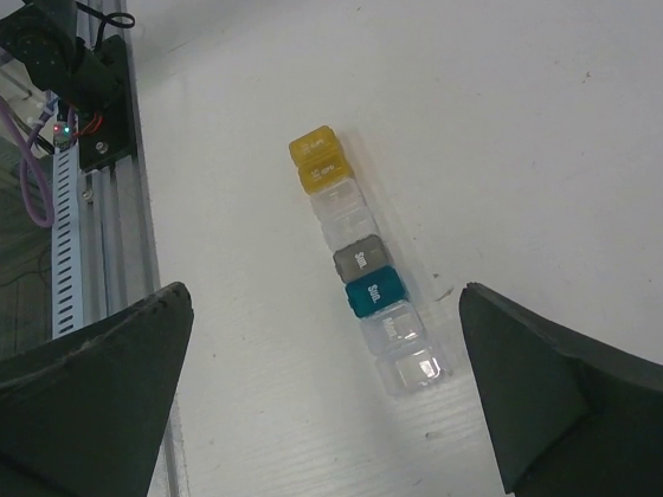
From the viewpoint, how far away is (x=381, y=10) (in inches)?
18.31

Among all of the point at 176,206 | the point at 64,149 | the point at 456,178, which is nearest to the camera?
the point at 456,178

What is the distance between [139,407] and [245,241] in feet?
1.007

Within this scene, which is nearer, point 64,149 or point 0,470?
point 0,470

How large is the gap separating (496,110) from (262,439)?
0.322m

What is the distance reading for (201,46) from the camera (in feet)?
1.747

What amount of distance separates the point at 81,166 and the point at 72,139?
2.26 inches

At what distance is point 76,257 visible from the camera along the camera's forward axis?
47.7 cm

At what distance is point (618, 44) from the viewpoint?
37.1cm

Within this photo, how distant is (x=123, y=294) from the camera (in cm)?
43.9

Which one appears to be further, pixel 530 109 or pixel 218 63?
pixel 218 63

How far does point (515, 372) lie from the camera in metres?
0.105

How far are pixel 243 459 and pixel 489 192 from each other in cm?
27.6

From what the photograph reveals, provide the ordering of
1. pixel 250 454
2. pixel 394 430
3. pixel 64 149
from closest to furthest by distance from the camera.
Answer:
1. pixel 394 430
2. pixel 250 454
3. pixel 64 149

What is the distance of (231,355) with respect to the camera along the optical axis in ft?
1.235

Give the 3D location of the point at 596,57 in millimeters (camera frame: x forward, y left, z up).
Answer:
(373, -218, 157)

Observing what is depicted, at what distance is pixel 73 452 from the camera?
85mm

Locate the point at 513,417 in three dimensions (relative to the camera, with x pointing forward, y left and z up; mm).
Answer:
(108, -42, -39)

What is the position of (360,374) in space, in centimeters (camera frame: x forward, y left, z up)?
(33.9, -2.1, -9.2)

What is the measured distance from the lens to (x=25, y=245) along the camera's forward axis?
611mm

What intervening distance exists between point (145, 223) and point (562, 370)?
44.6 centimetres

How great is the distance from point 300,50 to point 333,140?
0.147m

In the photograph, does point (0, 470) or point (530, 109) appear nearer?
point (0, 470)
